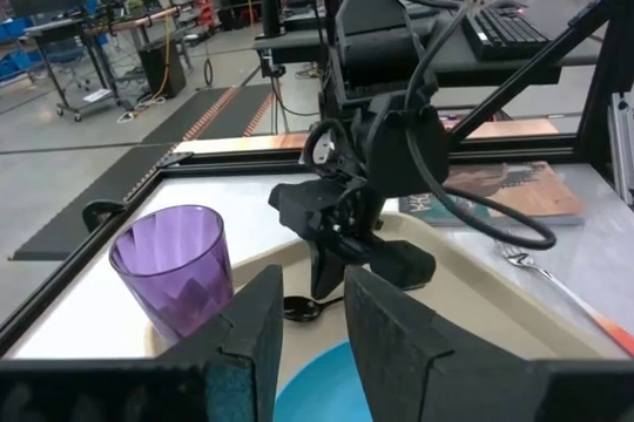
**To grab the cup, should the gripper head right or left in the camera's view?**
left

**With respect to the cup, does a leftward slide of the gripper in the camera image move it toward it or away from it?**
toward it

